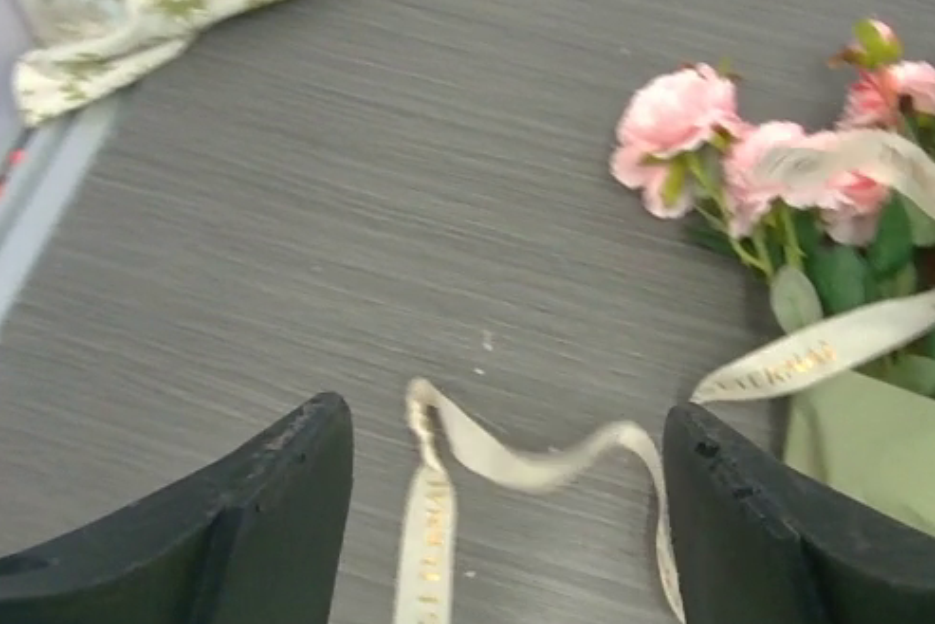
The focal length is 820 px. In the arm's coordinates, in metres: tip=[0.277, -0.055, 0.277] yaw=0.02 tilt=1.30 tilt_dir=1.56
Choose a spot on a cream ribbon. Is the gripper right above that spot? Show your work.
Cream ribbon: at (861, 334)
Going straight down, the gripper lands at: (455, 586)
Error right in the image ~ 0.184 m
Error up in the image ~ 0.106 m
Image right, in the arm's axes = (cos(yaw), sin(yaw)) = (cos(0.02), sin(0.02)) = (1.000, 0.020)
Image up, in the arm's axes = (-sin(yaw), cos(yaw)) = (-0.020, 1.000)
Move = error right * image right + error up * image up = 0.184 * (1.000, 0.020) + 0.106 * (-0.020, 1.000) = (0.182, 0.110) m
New position = tip + move = (0.277, -0.055) + (0.182, 0.110) = (0.459, 0.055) m
Length of the move = sqrt(0.182**2 + 0.110**2) = 0.213 m
Lined up (within 0.02 m)? 0.213 >= 0.02, so no
